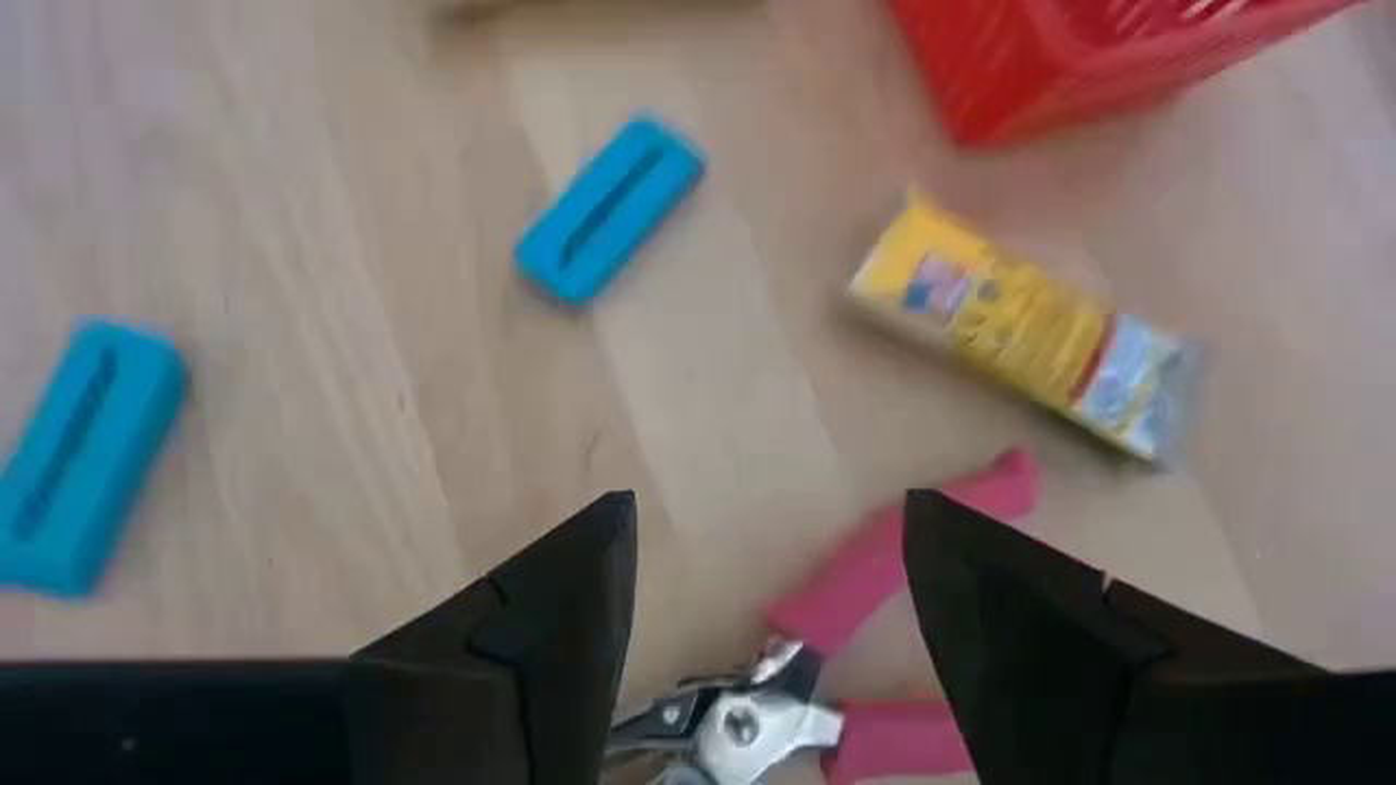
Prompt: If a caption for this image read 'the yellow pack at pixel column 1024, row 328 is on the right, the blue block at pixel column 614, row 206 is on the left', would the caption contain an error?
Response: no

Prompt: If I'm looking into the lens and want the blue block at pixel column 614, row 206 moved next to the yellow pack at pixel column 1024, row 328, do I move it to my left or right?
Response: left

